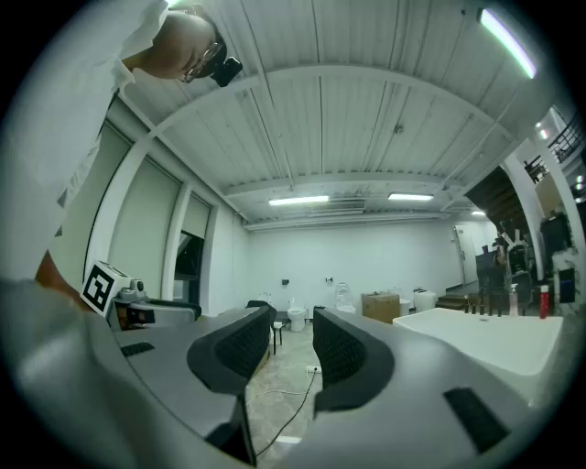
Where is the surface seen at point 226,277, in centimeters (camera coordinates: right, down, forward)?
(-144.2, 90.0, 281.0)

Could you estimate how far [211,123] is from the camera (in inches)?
51.77

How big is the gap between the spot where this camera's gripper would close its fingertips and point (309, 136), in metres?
2.078

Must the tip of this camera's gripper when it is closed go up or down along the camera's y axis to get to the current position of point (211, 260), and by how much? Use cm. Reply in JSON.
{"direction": "down", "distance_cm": 41.5}

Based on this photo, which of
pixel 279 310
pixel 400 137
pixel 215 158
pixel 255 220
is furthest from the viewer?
pixel 255 220

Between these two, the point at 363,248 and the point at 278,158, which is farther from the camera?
the point at 363,248

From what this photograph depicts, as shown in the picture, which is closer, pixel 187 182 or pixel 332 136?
pixel 332 136

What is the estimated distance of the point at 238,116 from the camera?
51.17 inches

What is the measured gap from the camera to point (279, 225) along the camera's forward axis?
143.43 inches

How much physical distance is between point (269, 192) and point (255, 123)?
1.529 metres

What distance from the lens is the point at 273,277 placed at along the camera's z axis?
367.3 centimetres

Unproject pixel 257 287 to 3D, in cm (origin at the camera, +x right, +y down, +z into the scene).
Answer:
(-96.3, 142.7, 367.6)

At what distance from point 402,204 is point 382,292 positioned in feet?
7.727

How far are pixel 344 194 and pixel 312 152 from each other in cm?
138.1

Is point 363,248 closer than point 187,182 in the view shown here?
No

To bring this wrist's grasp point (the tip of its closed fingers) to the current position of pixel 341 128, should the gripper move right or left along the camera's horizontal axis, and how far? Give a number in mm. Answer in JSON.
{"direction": "right", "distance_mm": 643}

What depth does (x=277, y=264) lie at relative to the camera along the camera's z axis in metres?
3.744

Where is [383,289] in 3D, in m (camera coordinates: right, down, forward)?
(2.352, 1.365, 3.067)

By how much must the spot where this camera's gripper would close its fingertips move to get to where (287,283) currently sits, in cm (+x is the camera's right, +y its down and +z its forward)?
(-12.8, 119.7, 343.0)

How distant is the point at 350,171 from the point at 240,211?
105.37 inches

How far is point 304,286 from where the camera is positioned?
3.464 metres

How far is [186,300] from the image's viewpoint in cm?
208.5

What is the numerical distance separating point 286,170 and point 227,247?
6.827 feet

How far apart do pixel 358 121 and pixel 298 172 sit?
125.2 centimetres

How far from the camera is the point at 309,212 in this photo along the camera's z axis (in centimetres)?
341.8

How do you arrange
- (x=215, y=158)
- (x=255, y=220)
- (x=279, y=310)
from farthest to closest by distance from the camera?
(x=255, y=220)
(x=279, y=310)
(x=215, y=158)

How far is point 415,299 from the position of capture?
2.686 metres
